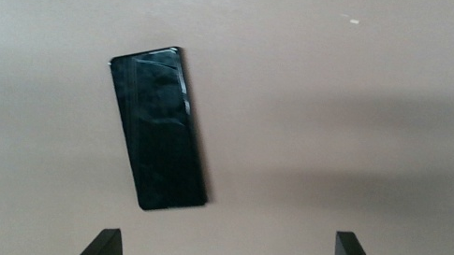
Straight-line range from the fingertips to the glossy black slab phone at pixel x=151, y=86: 0.22 metres.
